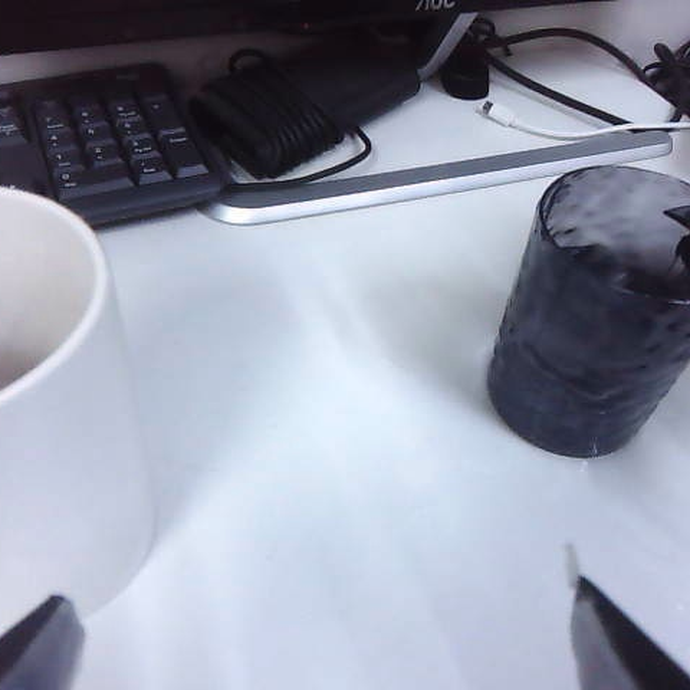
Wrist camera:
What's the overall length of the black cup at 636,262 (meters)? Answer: 0.118
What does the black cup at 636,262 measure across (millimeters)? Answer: 71
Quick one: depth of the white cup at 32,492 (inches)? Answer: 6.2
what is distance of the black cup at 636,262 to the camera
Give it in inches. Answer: 10.5
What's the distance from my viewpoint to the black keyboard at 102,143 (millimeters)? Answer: 352
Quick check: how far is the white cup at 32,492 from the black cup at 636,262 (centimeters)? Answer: 22.7
